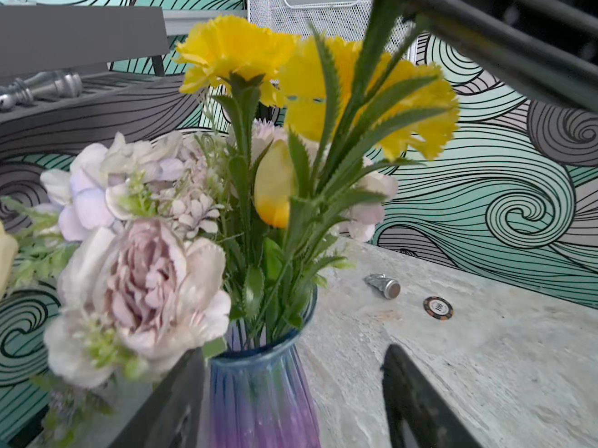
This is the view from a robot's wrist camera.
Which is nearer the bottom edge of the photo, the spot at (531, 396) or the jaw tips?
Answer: the spot at (531, 396)
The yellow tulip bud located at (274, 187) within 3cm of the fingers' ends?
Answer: no
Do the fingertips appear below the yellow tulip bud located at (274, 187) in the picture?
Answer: yes
